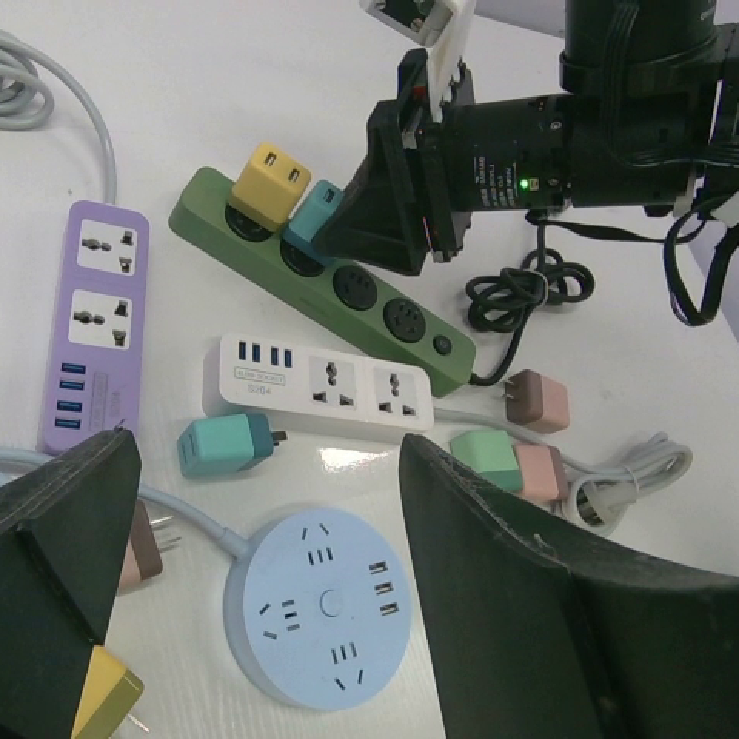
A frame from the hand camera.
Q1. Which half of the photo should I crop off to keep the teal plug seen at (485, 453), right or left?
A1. left

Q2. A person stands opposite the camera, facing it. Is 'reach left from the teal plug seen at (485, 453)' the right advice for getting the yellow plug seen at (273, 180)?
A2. no

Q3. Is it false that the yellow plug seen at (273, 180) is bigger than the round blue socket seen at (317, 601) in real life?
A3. yes

